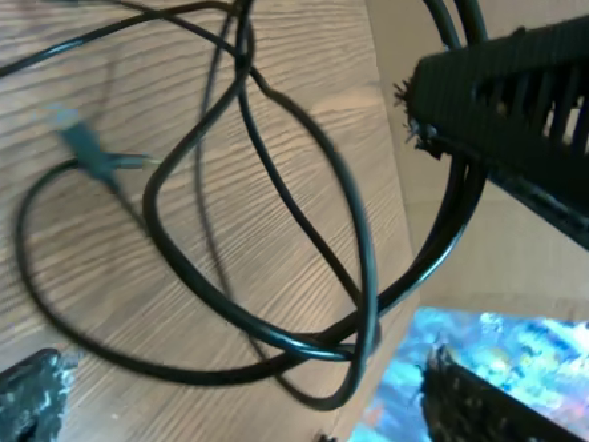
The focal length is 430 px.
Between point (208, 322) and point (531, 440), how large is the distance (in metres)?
0.332

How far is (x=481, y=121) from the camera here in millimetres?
106

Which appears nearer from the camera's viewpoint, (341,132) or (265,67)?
(265,67)

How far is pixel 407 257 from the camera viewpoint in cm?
80.6

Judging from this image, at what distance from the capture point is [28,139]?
0.248 m

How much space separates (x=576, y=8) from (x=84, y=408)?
71.5 cm

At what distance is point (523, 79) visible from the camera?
105mm

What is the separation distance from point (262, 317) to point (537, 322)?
568mm

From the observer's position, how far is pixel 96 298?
283 mm

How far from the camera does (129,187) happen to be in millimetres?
310

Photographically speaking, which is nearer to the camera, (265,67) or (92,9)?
(92,9)

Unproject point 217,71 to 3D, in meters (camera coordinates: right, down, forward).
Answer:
(-0.072, -0.138, 0.394)

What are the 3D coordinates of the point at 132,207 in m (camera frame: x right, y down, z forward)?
(-0.121, -0.010, 0.310)

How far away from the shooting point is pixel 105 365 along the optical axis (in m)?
0.288

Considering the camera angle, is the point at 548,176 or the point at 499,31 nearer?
the point at 548,176

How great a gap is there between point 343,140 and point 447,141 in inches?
19.86

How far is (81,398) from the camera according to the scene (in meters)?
0.272
